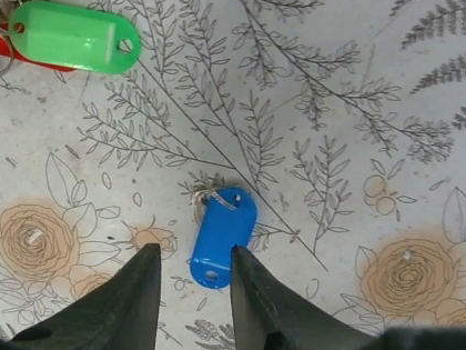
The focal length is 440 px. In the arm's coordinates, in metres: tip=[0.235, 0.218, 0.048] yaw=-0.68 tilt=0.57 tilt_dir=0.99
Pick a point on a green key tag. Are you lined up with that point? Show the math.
Green key tag: pixel (51, 32)
Going straight down, the gripper lands at: (201, 217)
Error right in the picture ≈ -0.056 m
Error up in the picture ≈ 0.074 m
Picture right, in the arm's axes = (cos(yaw), sin(yaw)) = (cos(-0.68), sin(-0.68)) = (0.778, -0.629)
Picture up, in the arm's axes = (-sin(yaw), cos(yaw)) = (0.629, 0.778)
Move = error right × picture right + error up × picture up = -0.056 × (0.778, -0.629) + 0.074 × (0.629, 0.778) = (0.003, 0.093) m
New position = tip + move = (0.235, 0.218) + (0.003, 0.093) = (0.238, 0.311) m
Distance to move = √(0.003² + 0.093²) = 0.093 m
Lined up (within 0.02 m)? 0.093 ≥ 0.02, so no
